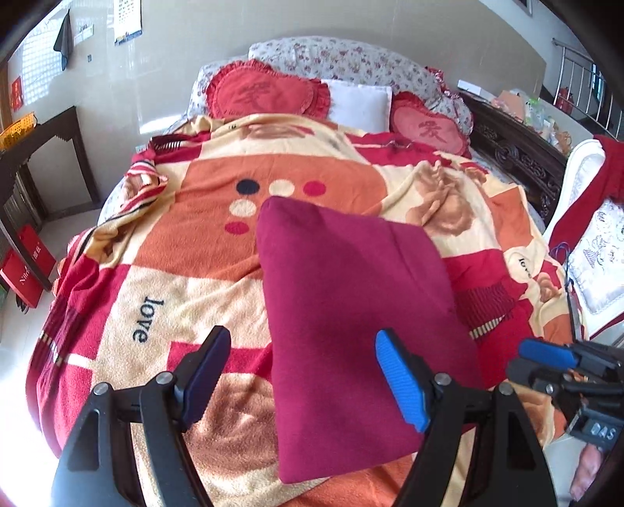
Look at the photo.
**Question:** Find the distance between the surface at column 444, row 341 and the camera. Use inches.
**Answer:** 7 inches

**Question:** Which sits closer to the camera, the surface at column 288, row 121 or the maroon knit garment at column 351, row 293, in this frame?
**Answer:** the maroon knit garment at column 351, row 293

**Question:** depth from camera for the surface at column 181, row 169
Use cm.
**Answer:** 35 centimeters

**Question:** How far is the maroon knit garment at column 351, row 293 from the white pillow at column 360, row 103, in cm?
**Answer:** 80 centimeters

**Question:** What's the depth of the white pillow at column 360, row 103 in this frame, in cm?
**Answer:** 69 centimeters

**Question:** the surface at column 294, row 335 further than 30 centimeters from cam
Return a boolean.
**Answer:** false

